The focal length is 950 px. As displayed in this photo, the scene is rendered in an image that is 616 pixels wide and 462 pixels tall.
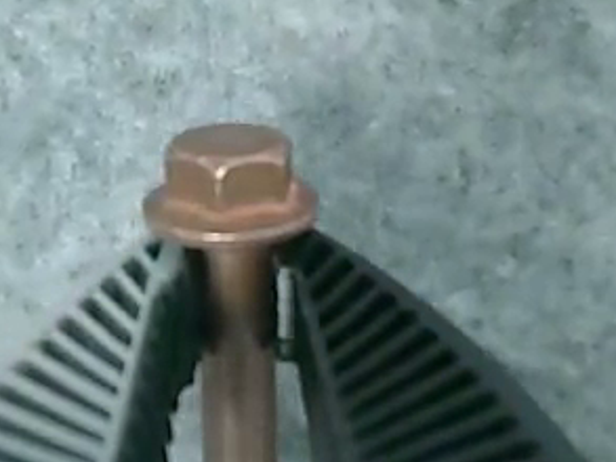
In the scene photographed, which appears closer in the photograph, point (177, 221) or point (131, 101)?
point (177, 221)

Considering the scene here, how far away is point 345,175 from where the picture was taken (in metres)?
0.163

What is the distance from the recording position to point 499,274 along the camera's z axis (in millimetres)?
164

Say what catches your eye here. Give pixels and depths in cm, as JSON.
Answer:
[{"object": "copper bolt", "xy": [230, 194], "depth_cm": 11.4}]

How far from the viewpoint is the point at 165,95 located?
160 millimetres

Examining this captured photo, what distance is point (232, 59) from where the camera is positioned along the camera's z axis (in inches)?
6.39

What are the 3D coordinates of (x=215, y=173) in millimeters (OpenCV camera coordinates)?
(-11, -7, 112)

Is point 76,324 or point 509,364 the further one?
point 509,364

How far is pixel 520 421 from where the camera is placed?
9.1 centimetres

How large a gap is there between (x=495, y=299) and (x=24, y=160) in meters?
0.082

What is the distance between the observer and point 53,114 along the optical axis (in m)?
0.157

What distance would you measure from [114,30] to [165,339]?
0.237 ft

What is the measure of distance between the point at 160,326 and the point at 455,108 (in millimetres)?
81

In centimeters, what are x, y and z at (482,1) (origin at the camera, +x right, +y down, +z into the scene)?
(3.2, -4.2, 17.1)

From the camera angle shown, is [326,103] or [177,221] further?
[326,103]

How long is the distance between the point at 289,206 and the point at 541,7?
0.082m

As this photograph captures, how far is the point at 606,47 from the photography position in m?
0.173

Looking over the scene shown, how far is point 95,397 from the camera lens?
96 millimetres
